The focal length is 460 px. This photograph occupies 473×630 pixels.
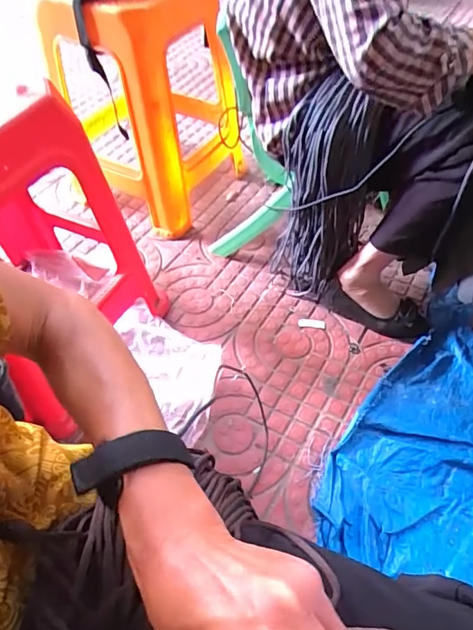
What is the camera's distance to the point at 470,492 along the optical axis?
2.418ft

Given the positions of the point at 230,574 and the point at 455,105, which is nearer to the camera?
the point at 230,574

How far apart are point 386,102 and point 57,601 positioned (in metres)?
0.711

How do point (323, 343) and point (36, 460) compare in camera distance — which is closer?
point (36, 460)

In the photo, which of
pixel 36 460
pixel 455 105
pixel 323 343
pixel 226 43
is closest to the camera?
pixel 36 460

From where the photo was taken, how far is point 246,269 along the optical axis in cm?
107.4

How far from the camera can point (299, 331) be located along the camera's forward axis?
977 millimetres

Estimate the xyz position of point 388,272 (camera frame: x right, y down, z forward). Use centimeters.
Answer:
(35.6, -9.7, 108.0)

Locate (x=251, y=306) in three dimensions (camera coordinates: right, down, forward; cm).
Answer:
(3.2, -1.6, 101.7)

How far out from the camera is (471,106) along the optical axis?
0.680 metres

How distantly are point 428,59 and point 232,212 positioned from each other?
68.6 cm

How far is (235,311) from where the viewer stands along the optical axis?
100.0cm

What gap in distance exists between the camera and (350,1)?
1.868 ft

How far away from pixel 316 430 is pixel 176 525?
63.5 centimetres

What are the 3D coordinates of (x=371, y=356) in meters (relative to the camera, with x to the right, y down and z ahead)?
(0.276, 0.087, 0.924)

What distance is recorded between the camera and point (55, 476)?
359 mm

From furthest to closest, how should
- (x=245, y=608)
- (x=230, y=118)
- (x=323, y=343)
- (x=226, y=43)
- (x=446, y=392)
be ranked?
(x=230, y=118) → (x=323, y=343) → (x=446, y=392) → (x=226, y=43) → (x=245, y=608)

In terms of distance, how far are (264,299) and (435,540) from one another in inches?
23.09

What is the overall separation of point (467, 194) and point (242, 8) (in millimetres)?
477

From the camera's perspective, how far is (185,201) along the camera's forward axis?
1137 mm

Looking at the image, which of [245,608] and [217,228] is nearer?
[245,608]

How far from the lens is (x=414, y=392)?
2.818ft

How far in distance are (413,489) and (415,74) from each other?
2.024ft
